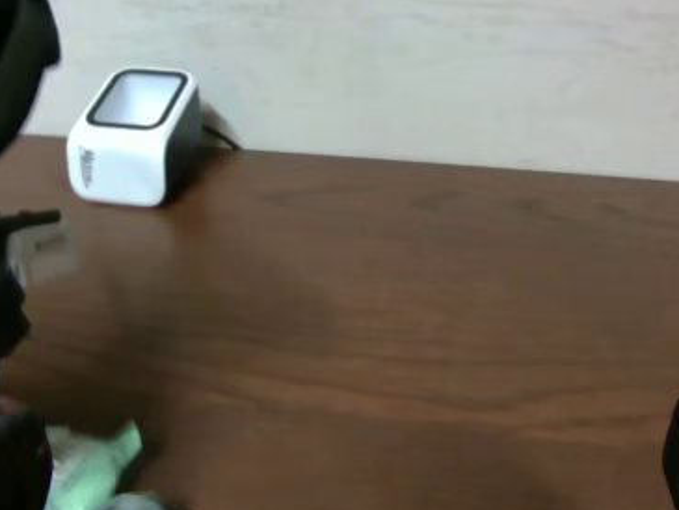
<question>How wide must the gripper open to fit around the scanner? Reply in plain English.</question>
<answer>11.3 cm or so.</answer>
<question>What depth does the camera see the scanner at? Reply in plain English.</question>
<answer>Close to 48.4 cm.</answer>
